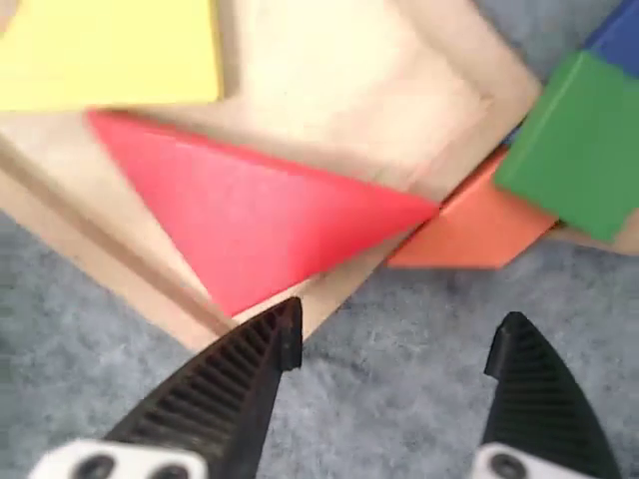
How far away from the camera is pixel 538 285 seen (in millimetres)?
142

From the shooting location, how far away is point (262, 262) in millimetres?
131

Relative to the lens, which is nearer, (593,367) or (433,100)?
(433,100)

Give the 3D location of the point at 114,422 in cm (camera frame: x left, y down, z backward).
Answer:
(7.0, 6.6, -16.0)

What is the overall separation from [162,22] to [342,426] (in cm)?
13.6

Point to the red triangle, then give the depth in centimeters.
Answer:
[261,225], 12.7 centimeters

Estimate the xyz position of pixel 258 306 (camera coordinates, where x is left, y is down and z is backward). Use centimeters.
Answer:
(1.8, 2.3, -14.6)

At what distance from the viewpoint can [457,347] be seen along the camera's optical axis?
5.84 inches

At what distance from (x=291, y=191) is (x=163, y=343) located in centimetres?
7.3

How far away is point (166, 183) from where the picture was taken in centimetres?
12.6

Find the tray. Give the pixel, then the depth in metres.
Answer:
(329, 90), 0.125 metres

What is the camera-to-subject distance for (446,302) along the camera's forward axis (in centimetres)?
14.4

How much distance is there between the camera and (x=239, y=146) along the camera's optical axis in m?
0.129

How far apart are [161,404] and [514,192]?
0.096 metres

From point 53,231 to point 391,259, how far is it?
0.101 meters

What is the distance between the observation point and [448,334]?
14.7 centimetres

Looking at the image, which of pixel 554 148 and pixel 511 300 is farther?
pixel 511 300

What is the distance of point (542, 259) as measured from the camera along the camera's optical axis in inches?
5.47
